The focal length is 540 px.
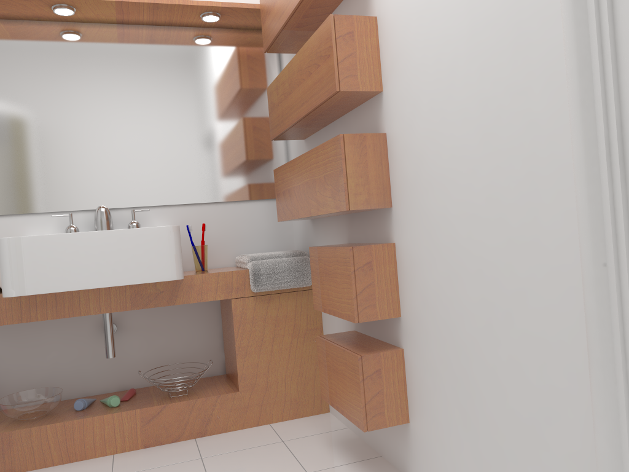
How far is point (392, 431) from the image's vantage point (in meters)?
1.92

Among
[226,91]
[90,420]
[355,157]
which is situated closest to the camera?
[355,157]

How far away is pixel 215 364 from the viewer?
2.75m

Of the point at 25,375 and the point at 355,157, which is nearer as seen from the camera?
the point at 355,157

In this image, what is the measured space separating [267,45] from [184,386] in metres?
1.58

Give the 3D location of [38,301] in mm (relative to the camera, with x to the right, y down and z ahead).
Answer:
(-1105, 262, 2179)

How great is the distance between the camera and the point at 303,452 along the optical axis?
2.12 metres

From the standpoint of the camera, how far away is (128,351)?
2621 millimetres

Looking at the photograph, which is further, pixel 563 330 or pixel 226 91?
pixel 226 91

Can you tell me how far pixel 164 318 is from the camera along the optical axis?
268cm

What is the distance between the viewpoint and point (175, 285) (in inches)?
92.5

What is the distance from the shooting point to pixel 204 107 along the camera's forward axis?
9.02ft

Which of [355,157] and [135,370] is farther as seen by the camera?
[135,370]

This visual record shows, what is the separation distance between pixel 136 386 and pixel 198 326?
1.32 ft

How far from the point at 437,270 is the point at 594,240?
2.03ft

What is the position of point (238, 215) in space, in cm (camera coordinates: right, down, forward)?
(-39, -11, 280)

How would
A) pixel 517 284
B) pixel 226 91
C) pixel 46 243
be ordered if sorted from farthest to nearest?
pixel 226 91
pixel 46 243
pixel 517 284

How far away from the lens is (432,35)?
148 centimetres

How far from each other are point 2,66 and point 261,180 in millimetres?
1287

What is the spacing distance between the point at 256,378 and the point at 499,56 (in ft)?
5.74

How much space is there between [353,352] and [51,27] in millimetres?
2045

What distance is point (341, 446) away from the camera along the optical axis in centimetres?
215

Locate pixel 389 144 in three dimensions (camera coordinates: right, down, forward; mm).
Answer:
(243, -297, 1773)
